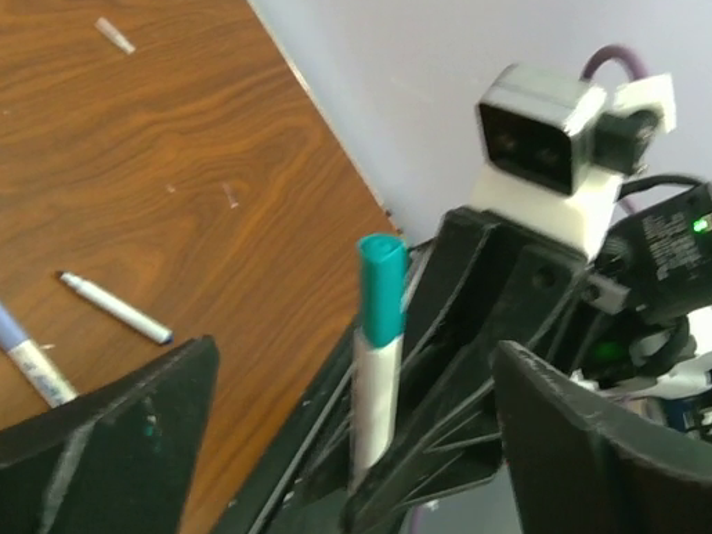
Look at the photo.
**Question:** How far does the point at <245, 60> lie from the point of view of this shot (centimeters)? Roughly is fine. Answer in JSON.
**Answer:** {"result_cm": 59}

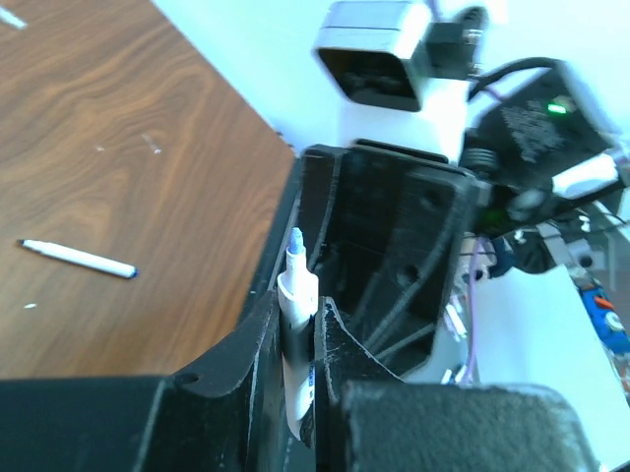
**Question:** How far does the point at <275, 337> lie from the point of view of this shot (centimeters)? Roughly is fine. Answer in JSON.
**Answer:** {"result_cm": 10}

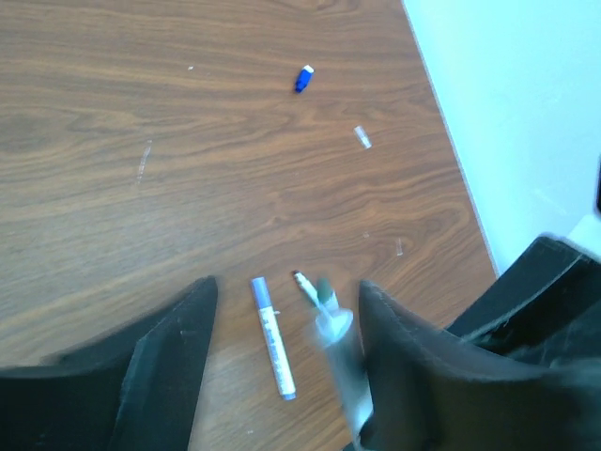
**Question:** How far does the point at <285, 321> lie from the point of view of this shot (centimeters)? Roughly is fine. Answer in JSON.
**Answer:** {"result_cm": 38}

